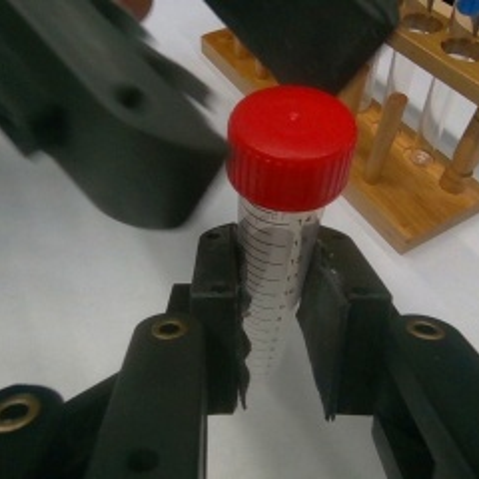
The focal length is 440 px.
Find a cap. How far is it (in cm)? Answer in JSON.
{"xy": [292, 124], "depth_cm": 5.8}
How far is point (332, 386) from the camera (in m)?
0.079
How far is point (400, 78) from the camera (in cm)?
24.9
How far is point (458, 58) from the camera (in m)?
0.221
